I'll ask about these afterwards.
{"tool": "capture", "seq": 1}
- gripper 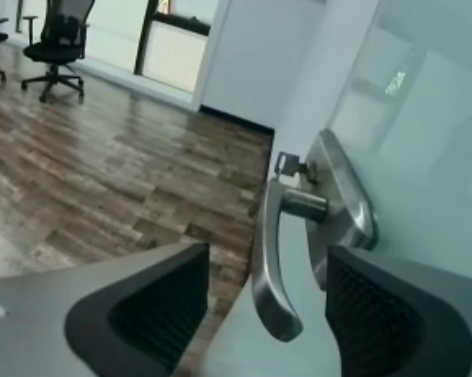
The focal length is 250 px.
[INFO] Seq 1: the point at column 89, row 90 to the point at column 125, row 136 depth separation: 34 cm.
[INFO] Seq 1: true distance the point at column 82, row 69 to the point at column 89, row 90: 61 cm.
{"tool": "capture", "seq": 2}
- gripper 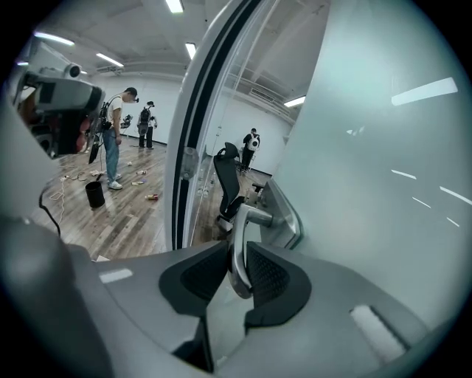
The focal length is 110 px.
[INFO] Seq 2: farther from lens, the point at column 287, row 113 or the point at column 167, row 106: The point at column 287, row 113.
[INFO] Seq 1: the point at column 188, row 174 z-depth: 178 cm.
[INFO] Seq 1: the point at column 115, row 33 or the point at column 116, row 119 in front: The point at column 116, row 119.
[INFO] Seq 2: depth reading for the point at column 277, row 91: 268 cm.
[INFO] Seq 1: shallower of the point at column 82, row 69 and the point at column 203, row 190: The point at column 203, row 190.
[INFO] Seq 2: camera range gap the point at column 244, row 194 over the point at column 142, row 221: 144 cm.
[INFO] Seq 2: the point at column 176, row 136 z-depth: 20 cm.
